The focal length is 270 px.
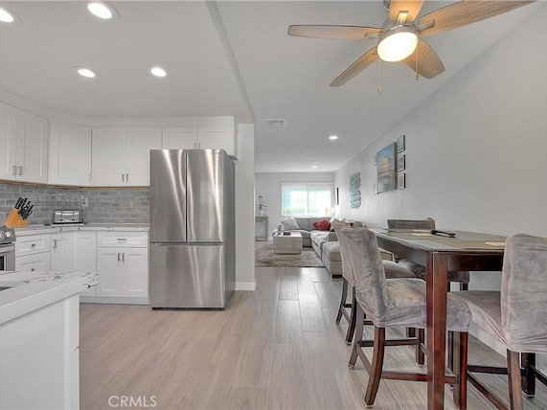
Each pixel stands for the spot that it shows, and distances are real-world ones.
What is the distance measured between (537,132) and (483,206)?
28.4 inches

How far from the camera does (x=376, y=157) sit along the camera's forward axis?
5.01 m

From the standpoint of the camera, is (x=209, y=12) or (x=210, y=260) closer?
(x=209, y=12)

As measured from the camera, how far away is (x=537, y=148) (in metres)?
1.92

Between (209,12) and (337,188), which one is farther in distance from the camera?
(337,188)

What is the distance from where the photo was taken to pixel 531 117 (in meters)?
1.96

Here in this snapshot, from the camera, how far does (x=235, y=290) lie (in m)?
3.70

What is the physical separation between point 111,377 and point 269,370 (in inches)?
41.7

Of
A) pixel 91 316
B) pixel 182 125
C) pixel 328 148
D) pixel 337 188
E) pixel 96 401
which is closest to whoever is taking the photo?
pixel 96 401

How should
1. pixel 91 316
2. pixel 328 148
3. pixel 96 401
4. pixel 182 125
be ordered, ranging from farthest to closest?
pixel 328 148 > pixel 182 125 > pixel 91 316 > pixel 96 401

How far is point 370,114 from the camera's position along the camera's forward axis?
3861 millimetres

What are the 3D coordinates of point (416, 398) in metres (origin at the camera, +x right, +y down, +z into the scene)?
(0.85, 1.16, 1.63)

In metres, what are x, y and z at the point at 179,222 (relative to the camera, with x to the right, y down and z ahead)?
(-1.06, 0.20, 3.03)

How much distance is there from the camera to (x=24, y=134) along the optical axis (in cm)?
288

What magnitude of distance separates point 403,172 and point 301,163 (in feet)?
13.1

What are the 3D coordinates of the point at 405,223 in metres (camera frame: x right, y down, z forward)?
(1.28, 0.18, 2.65)

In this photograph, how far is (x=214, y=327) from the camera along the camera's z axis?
2.58 m

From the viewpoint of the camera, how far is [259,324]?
2.64 metres

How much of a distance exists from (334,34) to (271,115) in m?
2.22

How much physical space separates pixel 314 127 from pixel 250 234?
6.77 ft

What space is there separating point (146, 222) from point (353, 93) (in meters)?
3.16

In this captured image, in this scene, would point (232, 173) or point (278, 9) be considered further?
point (232, 173)

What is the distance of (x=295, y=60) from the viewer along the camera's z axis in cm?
244
